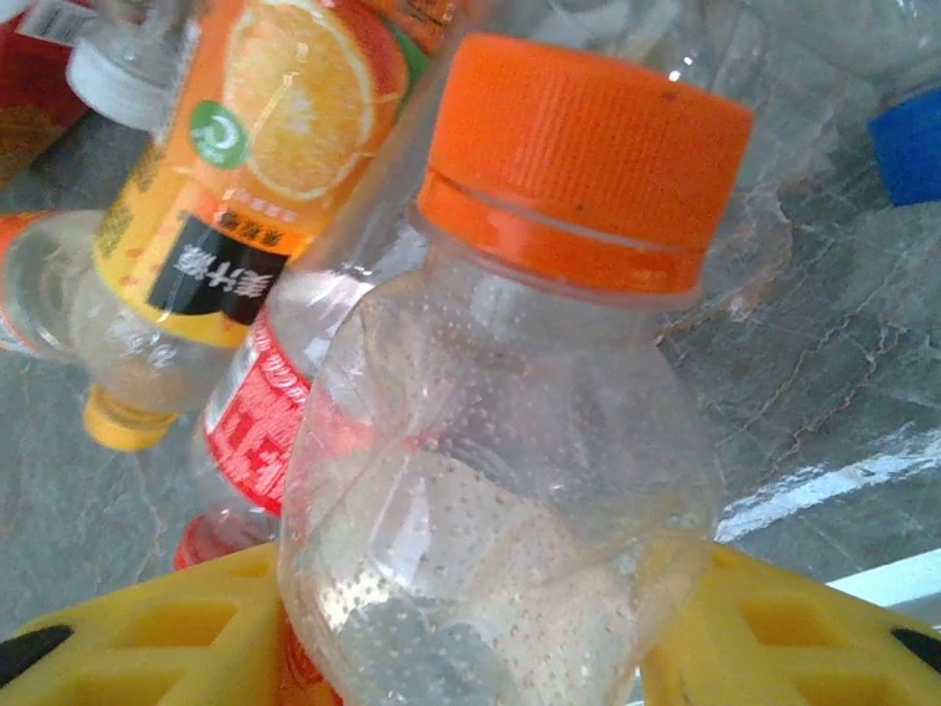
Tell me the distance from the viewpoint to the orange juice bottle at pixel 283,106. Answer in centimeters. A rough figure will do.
It's 13cm away.
